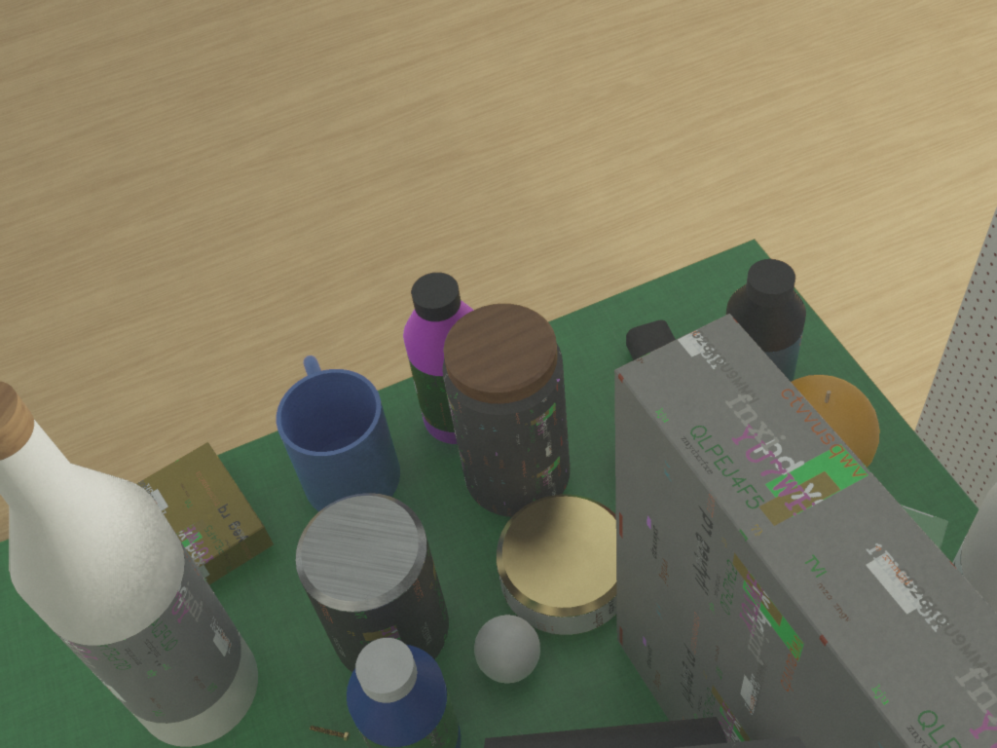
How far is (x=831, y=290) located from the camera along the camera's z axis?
1656 millimetres

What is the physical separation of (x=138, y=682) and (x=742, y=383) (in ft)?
1.182

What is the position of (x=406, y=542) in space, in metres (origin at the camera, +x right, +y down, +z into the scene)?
(-0.051, 0.094, 0.633)

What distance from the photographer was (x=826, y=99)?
6.239ft

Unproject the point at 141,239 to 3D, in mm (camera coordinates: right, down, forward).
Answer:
(-578, -218, 1845)

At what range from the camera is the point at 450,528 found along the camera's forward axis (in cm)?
76.2

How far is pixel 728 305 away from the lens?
75.3 cm

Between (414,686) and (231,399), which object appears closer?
(414,686)

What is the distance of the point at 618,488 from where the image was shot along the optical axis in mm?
555

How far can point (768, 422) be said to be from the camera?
0.459m

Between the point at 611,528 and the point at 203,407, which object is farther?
the point at 203,407

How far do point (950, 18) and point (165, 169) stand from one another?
1391mm

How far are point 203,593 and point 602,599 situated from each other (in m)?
0.233

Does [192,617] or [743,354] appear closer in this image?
[743,354]

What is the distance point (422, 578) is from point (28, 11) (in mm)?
2032

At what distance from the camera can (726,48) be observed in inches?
78.89

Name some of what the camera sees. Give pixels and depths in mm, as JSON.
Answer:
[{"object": "jar", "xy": [507, 406], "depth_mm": 660}, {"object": "mug", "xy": [335, 425], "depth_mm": 794}]

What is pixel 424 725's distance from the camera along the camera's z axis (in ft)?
1.969
